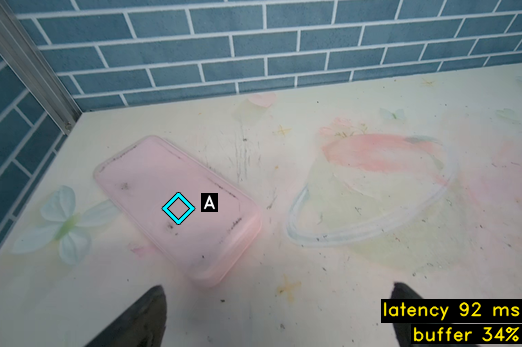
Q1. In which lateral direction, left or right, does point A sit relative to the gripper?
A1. left

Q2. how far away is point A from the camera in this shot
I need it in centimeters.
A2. 24.0 cm

